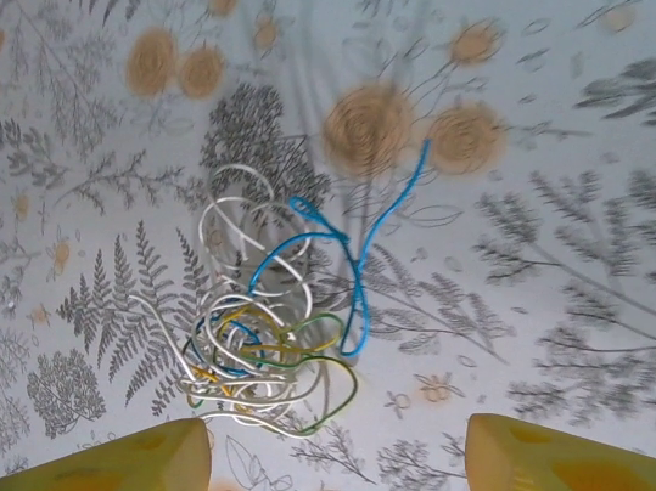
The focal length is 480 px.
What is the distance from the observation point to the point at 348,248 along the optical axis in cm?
20.4

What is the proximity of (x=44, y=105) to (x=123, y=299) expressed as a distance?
0.511 ft

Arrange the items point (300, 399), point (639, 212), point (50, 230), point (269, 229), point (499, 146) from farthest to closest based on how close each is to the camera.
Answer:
point (50, 230) > point (269, 229) > point (300, 399) > point (499, 146) > point (639, 212)

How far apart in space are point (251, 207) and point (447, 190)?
95mm

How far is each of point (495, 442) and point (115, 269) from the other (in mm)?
248

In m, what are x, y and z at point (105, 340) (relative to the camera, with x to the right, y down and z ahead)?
(-0.128, 0.055, 0.271)

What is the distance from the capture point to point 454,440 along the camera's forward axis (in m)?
0.176

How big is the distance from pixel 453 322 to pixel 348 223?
61 millimetres

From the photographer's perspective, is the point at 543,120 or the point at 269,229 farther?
the point at 269,229

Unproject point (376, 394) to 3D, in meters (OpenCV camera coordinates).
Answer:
(0.020, 0.061, 0.192)

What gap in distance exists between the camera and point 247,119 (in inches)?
9.33

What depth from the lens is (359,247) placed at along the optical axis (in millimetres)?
202

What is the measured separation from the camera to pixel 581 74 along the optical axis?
168 mm

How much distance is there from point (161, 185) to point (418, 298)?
6.15 inches

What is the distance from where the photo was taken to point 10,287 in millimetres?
322

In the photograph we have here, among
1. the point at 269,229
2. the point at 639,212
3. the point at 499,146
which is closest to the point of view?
the point at 639,212

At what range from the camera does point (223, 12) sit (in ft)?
0.826

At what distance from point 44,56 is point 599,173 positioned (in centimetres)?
34.7

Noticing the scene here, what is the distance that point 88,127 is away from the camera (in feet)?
0.974

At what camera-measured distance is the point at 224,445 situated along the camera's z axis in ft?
0.738

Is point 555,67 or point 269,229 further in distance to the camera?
point 269,229

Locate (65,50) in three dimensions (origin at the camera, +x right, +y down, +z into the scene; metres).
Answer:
(-0.174, -0.129, 0.316)
